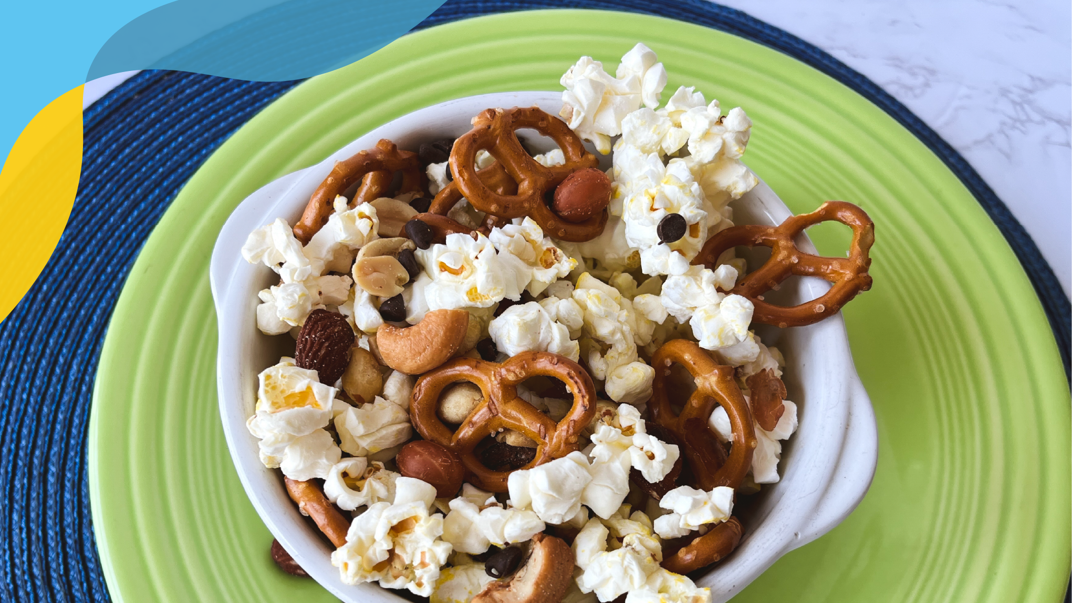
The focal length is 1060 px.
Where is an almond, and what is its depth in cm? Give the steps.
Pixel: (325, 345)
Endpoints: (325, 310), (325, 384)
Apparent span = 384 - 310 = 74 px
Actual span ≈ 2.0 cm
Distance = focal length * actual span / apparent span = 1060 * 2.0 / 74 = 28.6 cm
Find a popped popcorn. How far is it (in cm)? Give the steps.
Pixel: (396, 542)
Endpoints: (346, 583), (434, 496)
Apparent span = sqrt((434 - 346)^2 + (583 - 496)^2) = 124 px
Actual span ≈ 3.1 cm
Distance = focal length * actual span / apparent span = 1060 * 3.1 / 124 = 26.5 cm
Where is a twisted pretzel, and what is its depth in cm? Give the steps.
Pixel: (504, 410)
Endpoints: (409, 416), (594, 401)
Apparent span = sqrt((594 - 409)^2 + (416 - 401)^2) = 186 px
Actual span ≈ 4.8 cm
Distance = focal length * actual span / apparent span = 1060 * 4.8 / 186 = 27.4 cm
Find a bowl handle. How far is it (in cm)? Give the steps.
Pixel: (848, 468)
Endpoints: (801, 545), (870, 399)
Apparent span = sqrt((870 - 801)^2 + (545 - 399)^2) = 161 px
Actual span ≈ 4.2 cm
Distance = focal length * actual span / apparent span = 1060 * 4.2 / 161 = 27.7 cm
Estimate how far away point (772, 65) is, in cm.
38.3
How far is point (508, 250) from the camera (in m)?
0.285
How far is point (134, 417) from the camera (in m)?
0.342
